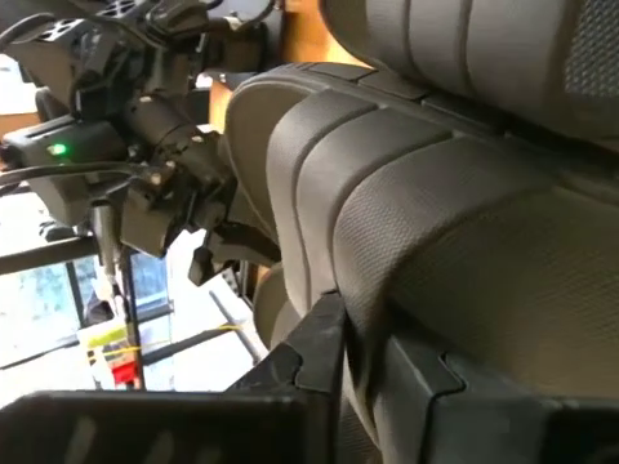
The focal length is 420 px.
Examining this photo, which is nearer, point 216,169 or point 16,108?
point 216,169

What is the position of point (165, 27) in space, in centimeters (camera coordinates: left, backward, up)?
(12.9, -37.6, 18.3)

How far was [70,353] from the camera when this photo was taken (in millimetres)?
3554

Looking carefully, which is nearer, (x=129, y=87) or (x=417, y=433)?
(x=417, y=433)

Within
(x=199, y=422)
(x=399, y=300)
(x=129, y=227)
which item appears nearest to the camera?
(x=199, y=422)

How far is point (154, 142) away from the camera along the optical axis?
34.0cm

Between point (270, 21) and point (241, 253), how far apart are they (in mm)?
261

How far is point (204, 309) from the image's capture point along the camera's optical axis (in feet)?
11.808

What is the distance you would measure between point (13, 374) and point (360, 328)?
4.263 meters

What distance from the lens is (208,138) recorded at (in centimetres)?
33.7

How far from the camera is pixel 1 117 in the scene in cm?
86.2

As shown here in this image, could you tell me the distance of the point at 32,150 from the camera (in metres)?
0.299

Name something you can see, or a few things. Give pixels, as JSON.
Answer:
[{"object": "black slide", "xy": [506, 297]}]

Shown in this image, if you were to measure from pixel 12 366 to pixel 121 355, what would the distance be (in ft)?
5.661

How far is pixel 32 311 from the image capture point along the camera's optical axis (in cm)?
329.1

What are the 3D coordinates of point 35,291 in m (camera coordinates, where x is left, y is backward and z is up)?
(2.122, -3.235, -0.465)

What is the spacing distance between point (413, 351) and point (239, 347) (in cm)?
338.2

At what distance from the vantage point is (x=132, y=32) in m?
0.362
